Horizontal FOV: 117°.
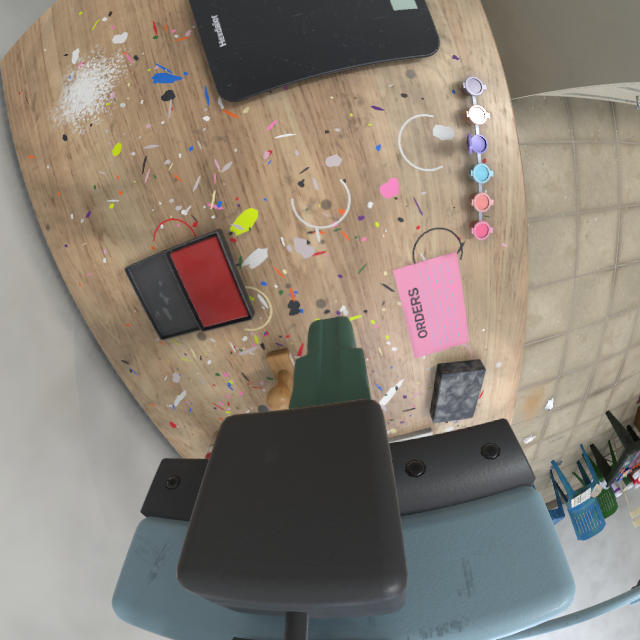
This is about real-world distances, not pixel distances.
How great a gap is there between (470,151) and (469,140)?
13mm

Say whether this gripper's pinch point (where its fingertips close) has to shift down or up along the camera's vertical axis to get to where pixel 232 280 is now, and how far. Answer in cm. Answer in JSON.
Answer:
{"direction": "up", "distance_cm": 5.4}

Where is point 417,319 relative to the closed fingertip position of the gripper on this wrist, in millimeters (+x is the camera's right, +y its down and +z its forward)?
(110, -11, 206)

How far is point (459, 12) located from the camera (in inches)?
7.34

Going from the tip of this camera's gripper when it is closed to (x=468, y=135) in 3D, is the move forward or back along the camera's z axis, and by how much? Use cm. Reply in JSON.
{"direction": "forward", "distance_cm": 7.3}

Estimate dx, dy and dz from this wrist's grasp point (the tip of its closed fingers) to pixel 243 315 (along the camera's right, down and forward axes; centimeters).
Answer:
(-9.6, -1.6, 19.8)

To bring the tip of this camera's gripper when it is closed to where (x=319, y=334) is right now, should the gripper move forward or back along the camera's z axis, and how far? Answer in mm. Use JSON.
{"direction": "back", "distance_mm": 20}

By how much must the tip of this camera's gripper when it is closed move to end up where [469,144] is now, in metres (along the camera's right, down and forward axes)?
(0.128, -0.170, 0.073)

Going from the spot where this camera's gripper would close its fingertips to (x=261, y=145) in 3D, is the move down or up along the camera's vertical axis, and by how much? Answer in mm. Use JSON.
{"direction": "up", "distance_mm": 184}

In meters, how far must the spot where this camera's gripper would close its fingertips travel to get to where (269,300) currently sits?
0.216

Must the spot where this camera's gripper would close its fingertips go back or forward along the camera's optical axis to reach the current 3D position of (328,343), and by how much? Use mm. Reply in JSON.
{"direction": "back", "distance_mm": 26}

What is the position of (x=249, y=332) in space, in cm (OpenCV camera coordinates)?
(-8.8, 1.6, 38.4)

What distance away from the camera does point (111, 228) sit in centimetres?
31.7

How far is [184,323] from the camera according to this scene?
37.7cm

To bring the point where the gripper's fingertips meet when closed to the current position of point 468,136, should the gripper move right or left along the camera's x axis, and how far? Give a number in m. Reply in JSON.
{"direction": "right", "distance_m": 0.129}

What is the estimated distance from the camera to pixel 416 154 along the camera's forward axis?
274 millimetres

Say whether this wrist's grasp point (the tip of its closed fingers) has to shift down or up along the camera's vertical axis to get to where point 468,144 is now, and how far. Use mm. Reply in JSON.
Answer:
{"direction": "up", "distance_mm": 180}

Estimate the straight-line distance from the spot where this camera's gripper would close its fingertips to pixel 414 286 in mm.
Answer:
216
